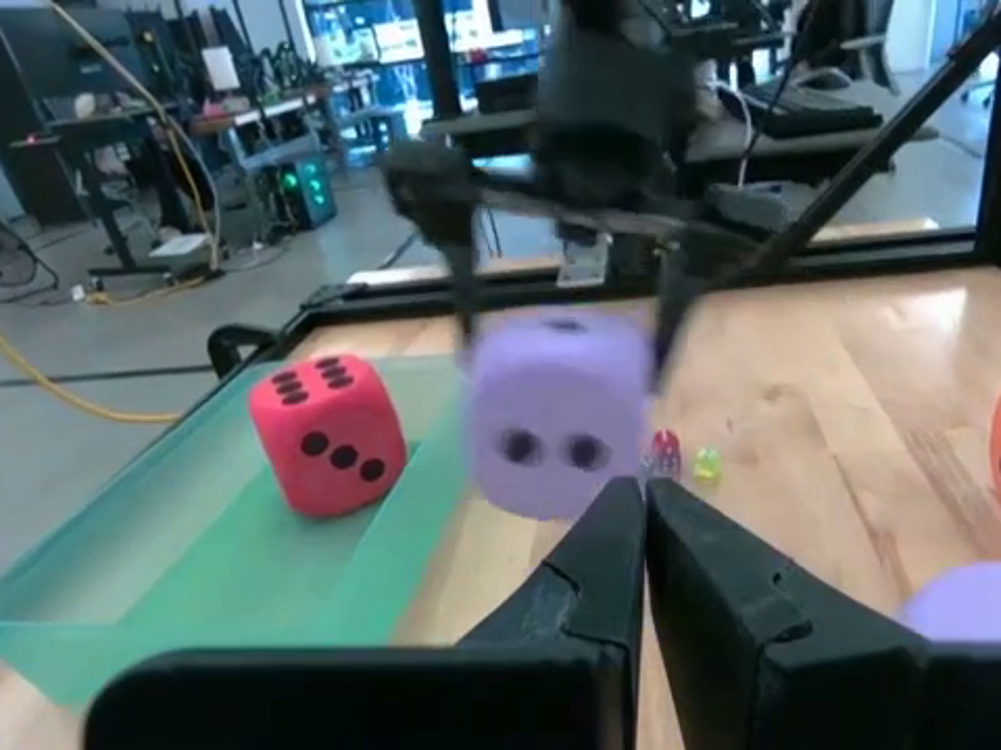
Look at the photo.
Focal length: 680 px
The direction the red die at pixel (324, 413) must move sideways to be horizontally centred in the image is right.
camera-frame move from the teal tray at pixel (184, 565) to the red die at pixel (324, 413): 91 mm to the right, 95 mm up and 10 mm back
